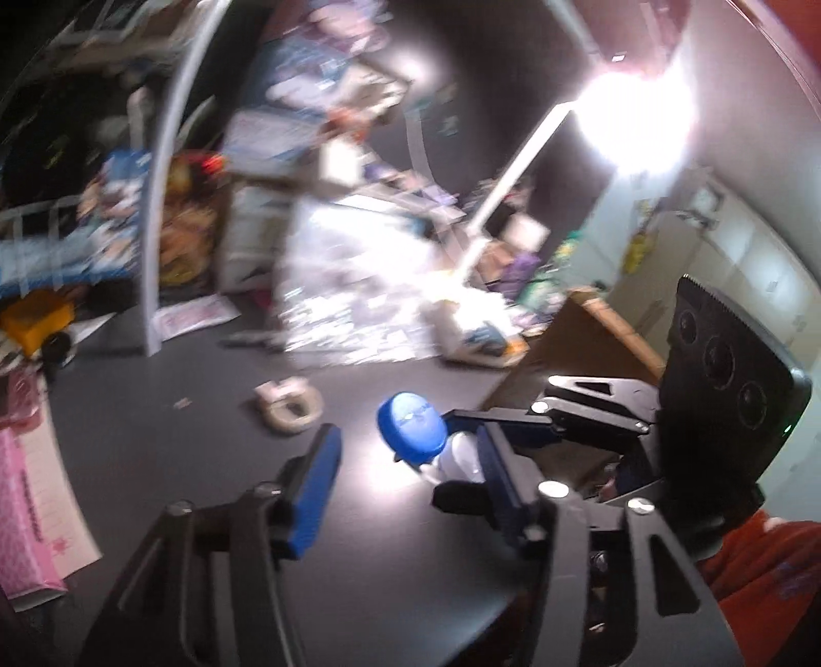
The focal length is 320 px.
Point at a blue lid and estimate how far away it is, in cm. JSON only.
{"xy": [411, 427], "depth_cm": 11.8}
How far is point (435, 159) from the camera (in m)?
0.553
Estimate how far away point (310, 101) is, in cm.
24.0
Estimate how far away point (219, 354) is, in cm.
25.6
